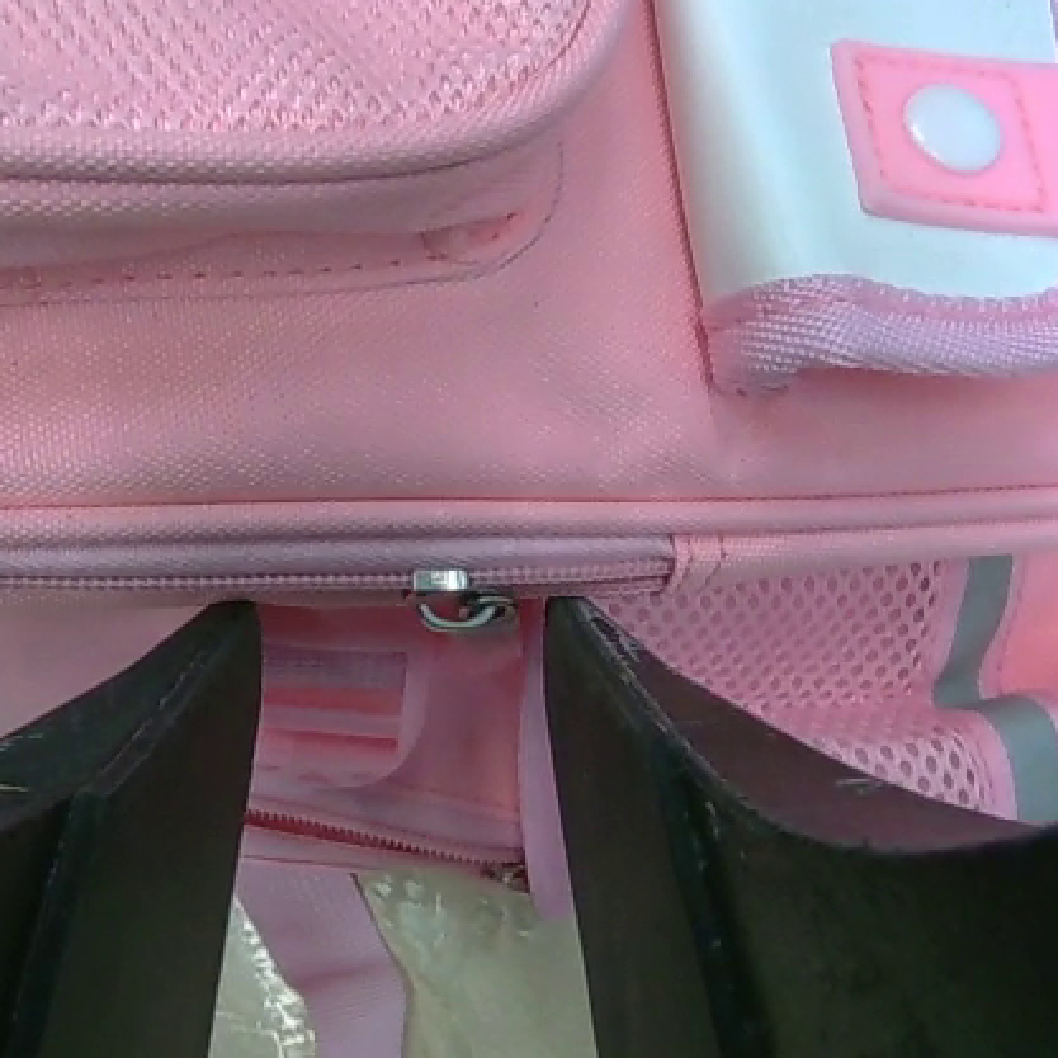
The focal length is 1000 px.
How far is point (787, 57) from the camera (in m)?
0.117
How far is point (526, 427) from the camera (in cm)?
12.2
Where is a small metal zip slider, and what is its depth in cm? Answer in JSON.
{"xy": [455, 607], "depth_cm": 13.1}
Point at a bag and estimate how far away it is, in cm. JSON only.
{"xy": [90, 252], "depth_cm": 10.6}
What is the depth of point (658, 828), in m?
0.079
